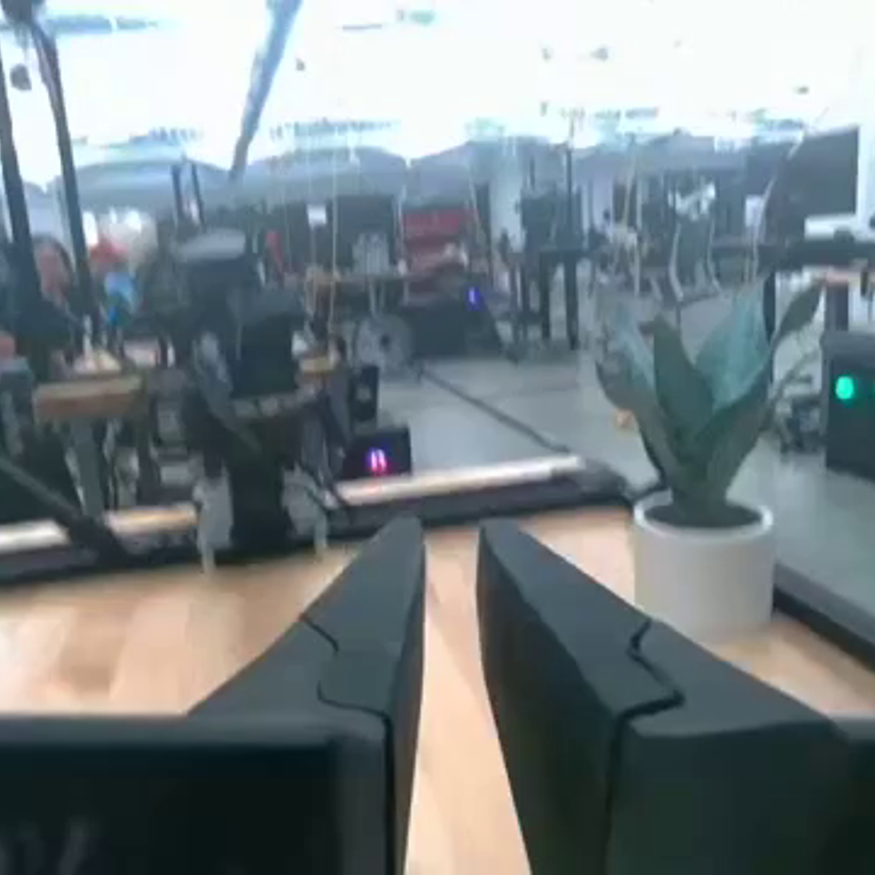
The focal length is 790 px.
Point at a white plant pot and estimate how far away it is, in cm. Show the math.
Location: (703, 567)
Opposite edges: (635, 571), (774, 571)
Size in pixels = 774 - 635 = 139 px
Physical size ~ 9.2 cm
Depth = focal length * physical size / size in pixels = 790 * 9.2 / 139 = 52.3 cm
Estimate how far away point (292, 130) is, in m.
4.390
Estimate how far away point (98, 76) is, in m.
3.696
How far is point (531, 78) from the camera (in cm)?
460.1
